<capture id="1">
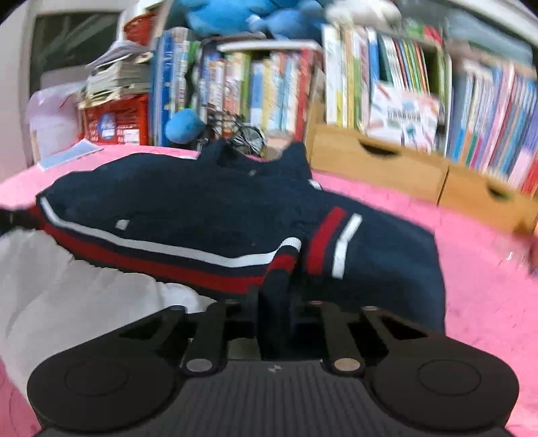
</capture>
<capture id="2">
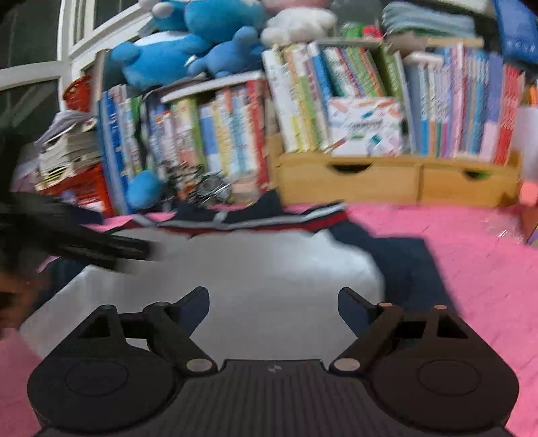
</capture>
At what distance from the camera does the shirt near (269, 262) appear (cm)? 24.0 cm
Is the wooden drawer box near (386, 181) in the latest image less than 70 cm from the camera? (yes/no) Yes
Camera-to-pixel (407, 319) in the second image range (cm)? 7.7 cm
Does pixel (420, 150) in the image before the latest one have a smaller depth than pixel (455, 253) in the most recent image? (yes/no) No
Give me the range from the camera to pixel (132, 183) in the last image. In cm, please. 42.4 cm
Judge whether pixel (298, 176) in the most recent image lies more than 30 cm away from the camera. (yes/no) Yes
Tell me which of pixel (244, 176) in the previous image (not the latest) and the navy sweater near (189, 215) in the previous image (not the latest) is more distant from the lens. Pixel (244, 176) in the previous image (not the latest)
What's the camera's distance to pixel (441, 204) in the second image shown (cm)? 35.7 cm
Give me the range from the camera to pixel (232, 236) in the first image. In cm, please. 21.4 cm
